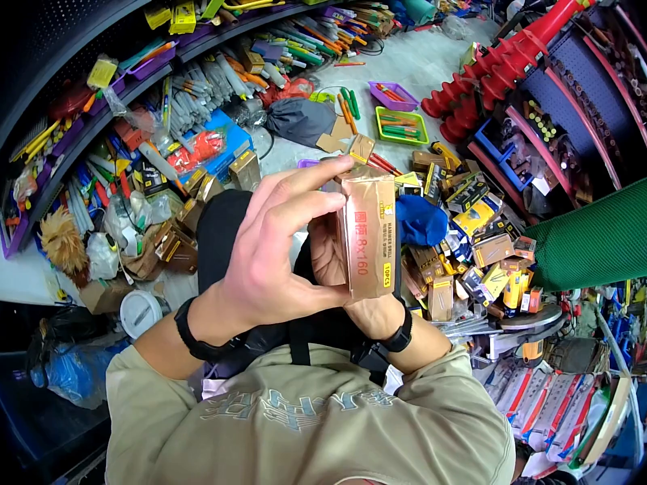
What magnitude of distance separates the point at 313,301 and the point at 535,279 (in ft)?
4.128

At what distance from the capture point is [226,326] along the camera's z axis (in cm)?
21.4

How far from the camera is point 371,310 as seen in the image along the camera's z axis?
30.6cm

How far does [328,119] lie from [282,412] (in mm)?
1154

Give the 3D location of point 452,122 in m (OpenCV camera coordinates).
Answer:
(0.718, -0.673, 1.139)

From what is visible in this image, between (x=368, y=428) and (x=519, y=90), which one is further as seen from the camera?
(x=519, y=90)

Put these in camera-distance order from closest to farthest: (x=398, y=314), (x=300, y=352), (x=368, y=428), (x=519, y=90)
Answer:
(x=368, y=428) → (x=398, y=314) → (x=300, y=352) → (x=519, y=90)

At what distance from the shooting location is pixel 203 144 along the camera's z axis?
2.649 feet

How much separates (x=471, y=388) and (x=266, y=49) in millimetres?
1286

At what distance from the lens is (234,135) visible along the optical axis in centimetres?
86.3

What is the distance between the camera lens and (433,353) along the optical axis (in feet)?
1.133

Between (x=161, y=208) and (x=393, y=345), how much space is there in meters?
0.771

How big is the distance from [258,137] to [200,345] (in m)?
1.034

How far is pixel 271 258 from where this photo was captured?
0.487 ft

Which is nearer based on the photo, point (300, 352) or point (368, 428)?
point (368, 428)

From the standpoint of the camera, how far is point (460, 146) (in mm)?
1192

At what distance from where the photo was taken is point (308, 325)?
45.8 centimetres

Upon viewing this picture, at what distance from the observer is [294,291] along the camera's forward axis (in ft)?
0.605

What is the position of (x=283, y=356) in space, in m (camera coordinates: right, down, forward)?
(-0.072, 0.206, 0.412)

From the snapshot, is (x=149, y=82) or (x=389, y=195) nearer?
(x=389, y=195)

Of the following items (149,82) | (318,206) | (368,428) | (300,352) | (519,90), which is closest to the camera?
(318,206)

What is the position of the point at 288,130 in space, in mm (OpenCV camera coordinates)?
(-157, -488, 1010)

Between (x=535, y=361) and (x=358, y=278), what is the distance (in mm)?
1307
